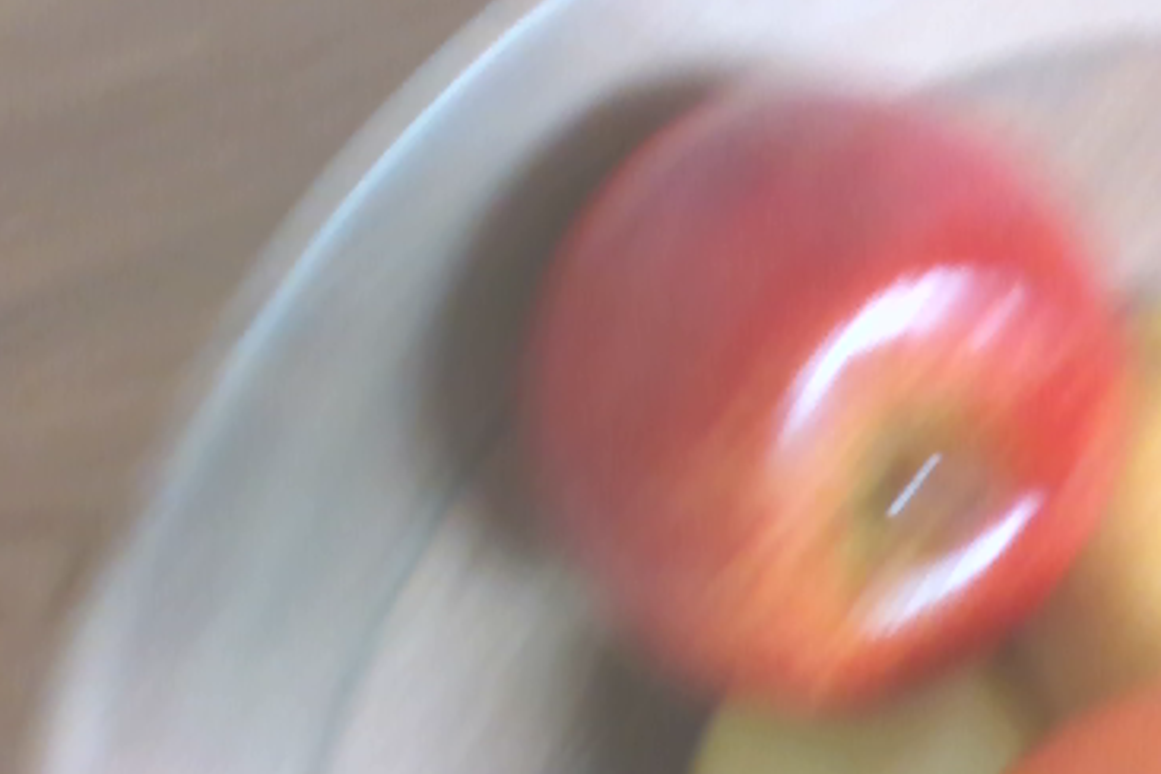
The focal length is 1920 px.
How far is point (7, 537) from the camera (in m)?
0.360
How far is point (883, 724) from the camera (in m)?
0.257
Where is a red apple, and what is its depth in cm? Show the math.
Location: (826, 398)
Endpoints: (608, 182), (1032, 606)
Apparent size = sqrt((1032 - 608)**2 + (606 - 182)**2) = 600 px
Real size ~ 7.5 cm
Depth = focal length * real size / apparent size = 1920 * 7.5 / 600 = 24.0 cm
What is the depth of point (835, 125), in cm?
23.0
